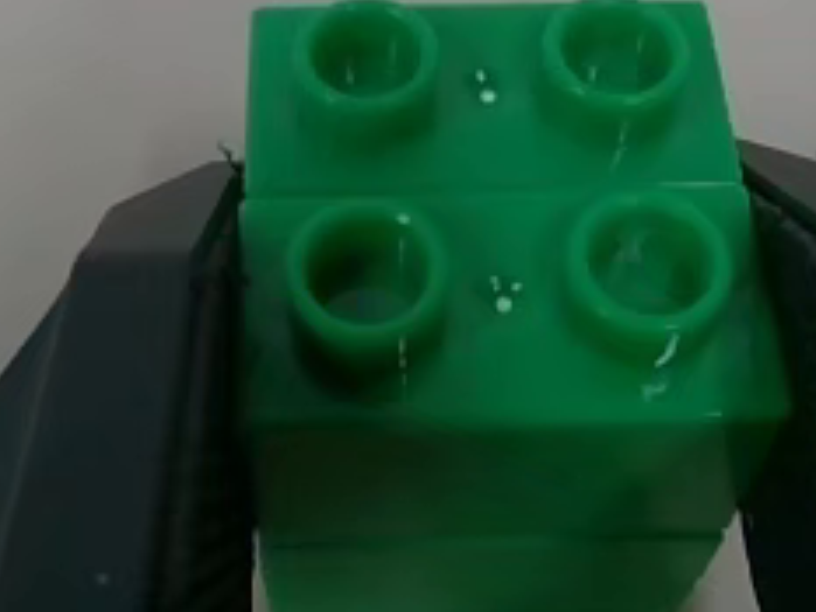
Operator: The small green studded plastic cube at <509, 312> less wide than 1.7 in? (Y/N)
Robot: Y
